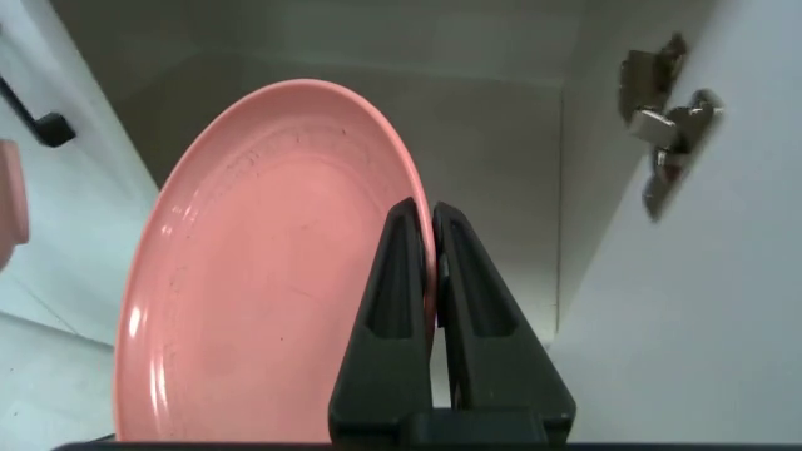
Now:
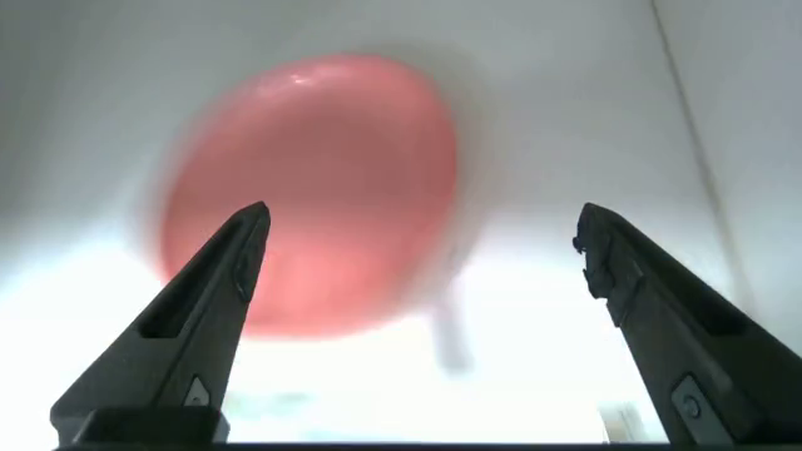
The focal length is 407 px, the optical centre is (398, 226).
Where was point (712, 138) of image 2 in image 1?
[562, 230]
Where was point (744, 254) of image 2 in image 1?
[561, 269]
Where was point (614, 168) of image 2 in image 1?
[527, 234]
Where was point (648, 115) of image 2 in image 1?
[545, 218]
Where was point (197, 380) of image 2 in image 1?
on the gripper
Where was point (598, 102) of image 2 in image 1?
[528, 208]
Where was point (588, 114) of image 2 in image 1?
[522, 212]
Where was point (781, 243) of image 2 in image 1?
[567, 262]
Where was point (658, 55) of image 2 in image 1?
[556, 196]
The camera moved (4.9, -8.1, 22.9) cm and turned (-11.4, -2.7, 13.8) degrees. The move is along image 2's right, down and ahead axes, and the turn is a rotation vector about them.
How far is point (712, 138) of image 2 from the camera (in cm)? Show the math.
In image 1: (562, 230)
Lens distortion: small
Without the rotation = (562, 230) rotated by (11.4, 2.7, -13.8) degrees = (576, 104)
Parallax in x = 576 - 712 = -136 px
Pixels from centre = 576 - 398 = 178 px
Depth = (focal length * move right - pixels from centre * move ahead) / parallax = (407 * 4.9 - 178 * 22.9) / (-136) = (1994.3 - 4076.2) / (-136) = -2081.9 / (-136) = 15.3 cm
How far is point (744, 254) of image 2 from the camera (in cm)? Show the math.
In image 1: (561, 269)
Lens distortion: small
Without the rotation = (561, 269) rotated by (11.4, 2.7, -13.8) degrees = (581, 145)
Parallax in x = 581 - 744 = -163 px
Pixels from centre = 581 - 398 = 183 px
Depth = (focal length * move right - pixels from centre * move ahead) / parallax = (407 * 4.9 - 183 * 22.9) / (-163) = (1994.3 - 4190.7) / (-163) = -2196.4 / (-163) = 13.5 cm
